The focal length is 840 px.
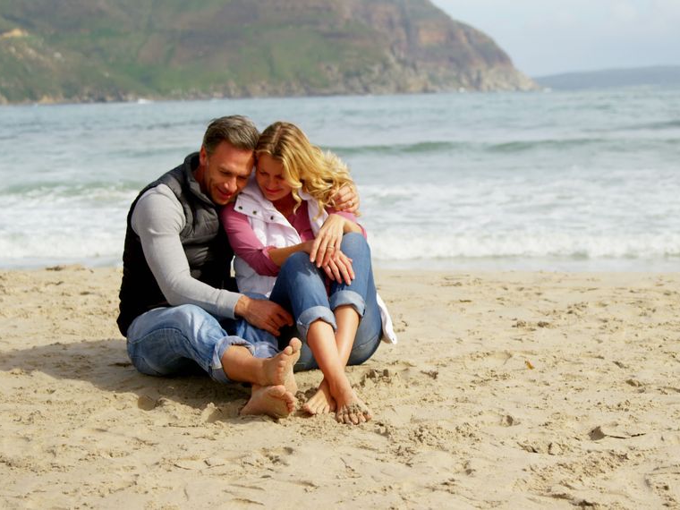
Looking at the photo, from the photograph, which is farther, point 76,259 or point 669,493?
point 76,259

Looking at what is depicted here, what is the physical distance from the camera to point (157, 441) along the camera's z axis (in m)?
3.55

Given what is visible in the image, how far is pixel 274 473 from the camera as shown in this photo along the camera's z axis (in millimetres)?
3164

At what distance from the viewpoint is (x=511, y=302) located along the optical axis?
6.19 meters

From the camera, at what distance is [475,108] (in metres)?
45.7

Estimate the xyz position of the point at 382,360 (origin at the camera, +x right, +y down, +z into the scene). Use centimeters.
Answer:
(24, 60, 478)

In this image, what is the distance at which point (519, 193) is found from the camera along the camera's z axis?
12.5 m

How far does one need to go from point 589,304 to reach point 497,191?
6939 millimetres

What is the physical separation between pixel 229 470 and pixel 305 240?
1.46 m

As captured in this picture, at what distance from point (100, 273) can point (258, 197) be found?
4.14 metres

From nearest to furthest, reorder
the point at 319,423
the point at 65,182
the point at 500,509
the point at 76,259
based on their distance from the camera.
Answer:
1. the point at 500,509
2. the point at 319,423
3. the point at 76,259
4. the point at 65,182

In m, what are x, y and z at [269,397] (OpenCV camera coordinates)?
(-0.30, 0.62, 3.66)

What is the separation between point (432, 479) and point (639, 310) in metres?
3.21

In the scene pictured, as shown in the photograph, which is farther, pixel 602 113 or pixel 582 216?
pixel 602 113

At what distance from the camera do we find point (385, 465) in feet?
10.5

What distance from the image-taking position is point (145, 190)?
13.1 feet

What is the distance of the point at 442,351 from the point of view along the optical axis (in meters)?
4.96

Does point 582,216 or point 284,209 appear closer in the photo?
point 284,209

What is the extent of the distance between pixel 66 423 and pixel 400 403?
151 centimetres

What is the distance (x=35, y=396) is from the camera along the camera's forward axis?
4200mm

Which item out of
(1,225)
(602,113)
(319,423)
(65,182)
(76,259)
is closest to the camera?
(319,423)

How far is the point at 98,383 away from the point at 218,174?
1.32 m

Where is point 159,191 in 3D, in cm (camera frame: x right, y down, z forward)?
(-82, -29, 390)
